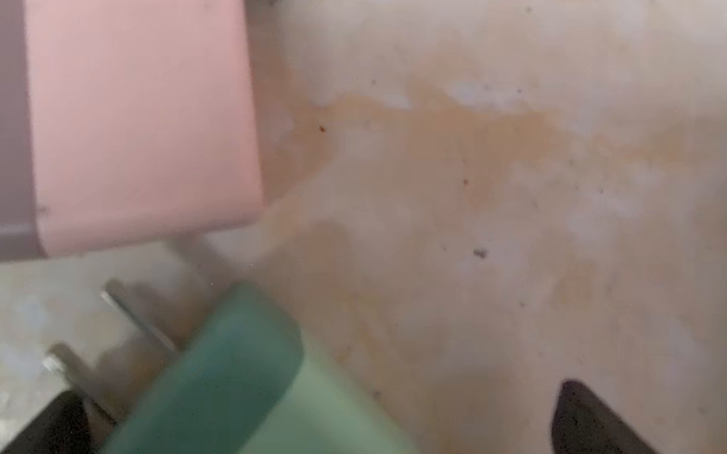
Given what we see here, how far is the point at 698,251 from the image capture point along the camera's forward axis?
12.1 cm

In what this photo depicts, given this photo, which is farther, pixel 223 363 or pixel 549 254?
pixel 549 254

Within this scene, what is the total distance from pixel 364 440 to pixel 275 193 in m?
0.043

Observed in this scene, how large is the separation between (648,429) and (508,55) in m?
0.074

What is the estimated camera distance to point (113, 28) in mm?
75

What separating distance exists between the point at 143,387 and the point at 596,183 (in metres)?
0.096

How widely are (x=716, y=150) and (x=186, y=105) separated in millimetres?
109

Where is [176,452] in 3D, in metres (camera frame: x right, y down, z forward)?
(-0.027, 0.030, 0.083)

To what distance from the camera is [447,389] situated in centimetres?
11.4

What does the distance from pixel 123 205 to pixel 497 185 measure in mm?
72

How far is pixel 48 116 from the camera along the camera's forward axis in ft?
0.244

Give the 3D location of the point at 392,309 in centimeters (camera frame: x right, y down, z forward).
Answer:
(0.5, 1.4, 11.1)

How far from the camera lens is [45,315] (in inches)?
3.96

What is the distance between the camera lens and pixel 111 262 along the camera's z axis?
10.2 centimetres

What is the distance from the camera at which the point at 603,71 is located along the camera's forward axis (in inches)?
4.53

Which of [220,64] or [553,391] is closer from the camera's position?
[220,64]

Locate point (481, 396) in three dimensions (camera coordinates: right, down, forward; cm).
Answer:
(2.2, 2.9, 11.5)

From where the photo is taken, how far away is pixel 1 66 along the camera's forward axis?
0.073 m

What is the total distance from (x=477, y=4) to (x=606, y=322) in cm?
6.5

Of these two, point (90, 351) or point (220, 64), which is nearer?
point (220, 64)

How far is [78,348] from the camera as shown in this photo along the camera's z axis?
102 millimetres
